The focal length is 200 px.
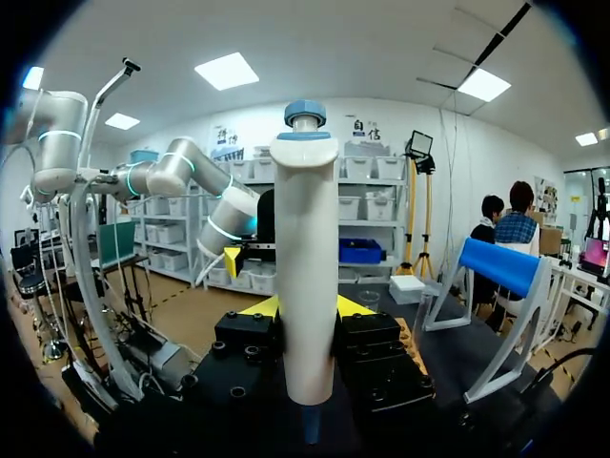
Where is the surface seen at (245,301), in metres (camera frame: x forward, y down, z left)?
(2.116, 0.888, 0.733)

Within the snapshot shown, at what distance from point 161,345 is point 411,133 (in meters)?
3.289

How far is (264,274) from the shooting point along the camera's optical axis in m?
2.171

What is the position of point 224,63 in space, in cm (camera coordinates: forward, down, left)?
(147.4, -168.3, 89.1)

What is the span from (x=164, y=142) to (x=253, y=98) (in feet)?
6.679

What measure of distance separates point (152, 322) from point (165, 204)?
1.864m

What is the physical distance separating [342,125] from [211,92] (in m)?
1.879

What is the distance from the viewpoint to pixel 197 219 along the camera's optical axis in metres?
2.533

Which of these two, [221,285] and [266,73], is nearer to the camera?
[266,73]

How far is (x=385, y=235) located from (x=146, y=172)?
2501 mm

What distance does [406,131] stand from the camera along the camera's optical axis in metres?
2.284

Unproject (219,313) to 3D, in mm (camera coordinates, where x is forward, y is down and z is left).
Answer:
(1778, 922, 919)

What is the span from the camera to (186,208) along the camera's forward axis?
87.01 inches

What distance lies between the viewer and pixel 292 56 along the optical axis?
1.556m

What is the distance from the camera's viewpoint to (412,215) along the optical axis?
69.24 inches

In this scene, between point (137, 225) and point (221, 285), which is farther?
point (137, 225)

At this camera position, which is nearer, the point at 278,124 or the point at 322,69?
the point at 322,69

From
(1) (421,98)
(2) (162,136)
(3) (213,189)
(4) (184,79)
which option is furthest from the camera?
(2) (162,136)

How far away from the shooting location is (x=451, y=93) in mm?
1696

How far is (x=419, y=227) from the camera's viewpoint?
232.2 centimetres

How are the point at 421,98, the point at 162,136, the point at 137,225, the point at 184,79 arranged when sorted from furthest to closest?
the point at 162,136 → the point at 137,225 → the point at 421,98 → the point at 184,79

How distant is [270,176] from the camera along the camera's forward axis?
2140 mm

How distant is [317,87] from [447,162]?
2.021 meters
